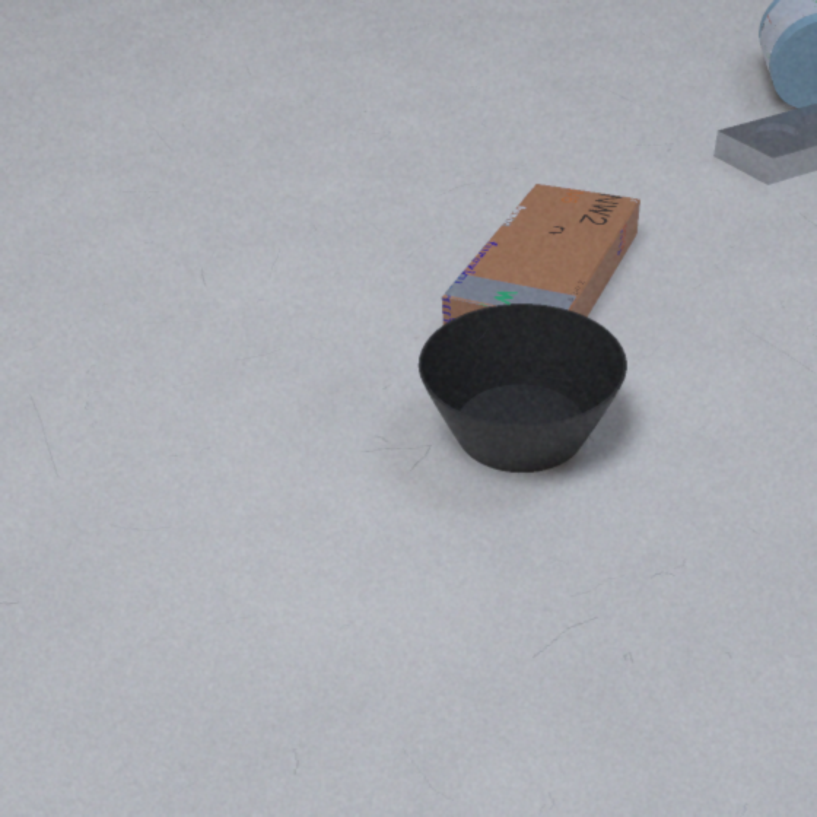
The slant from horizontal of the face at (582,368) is 68 degrees.
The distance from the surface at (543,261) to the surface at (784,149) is 18 cm.
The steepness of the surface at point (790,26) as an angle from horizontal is 45 degrees.
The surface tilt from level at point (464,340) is 70 degrees.
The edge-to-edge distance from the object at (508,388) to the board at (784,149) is 21 cm.
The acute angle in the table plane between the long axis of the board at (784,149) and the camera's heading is 69 degrees.
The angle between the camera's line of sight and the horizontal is 39 degrees.
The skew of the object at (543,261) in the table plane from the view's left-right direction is 63 degrees.
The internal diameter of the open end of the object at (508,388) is 7 cm.
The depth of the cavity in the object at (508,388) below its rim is 3 cm.
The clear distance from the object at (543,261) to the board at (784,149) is 9 cm.
